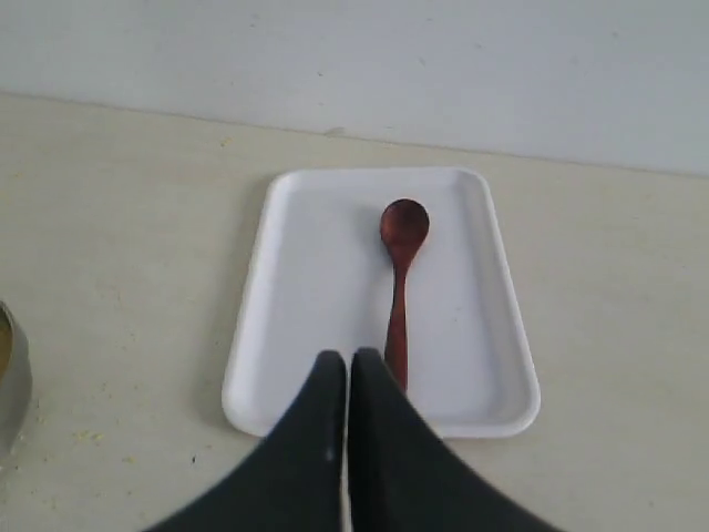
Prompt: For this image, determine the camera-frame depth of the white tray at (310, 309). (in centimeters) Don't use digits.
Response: Forty-one centimetres

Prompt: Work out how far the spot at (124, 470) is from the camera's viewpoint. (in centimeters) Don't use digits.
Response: Thirty-three centimetres

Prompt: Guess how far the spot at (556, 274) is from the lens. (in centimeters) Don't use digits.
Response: Forty-three centimetres

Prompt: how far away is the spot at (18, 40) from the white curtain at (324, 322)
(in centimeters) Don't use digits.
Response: Not in this picture

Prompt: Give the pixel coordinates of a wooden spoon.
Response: (398, 300)

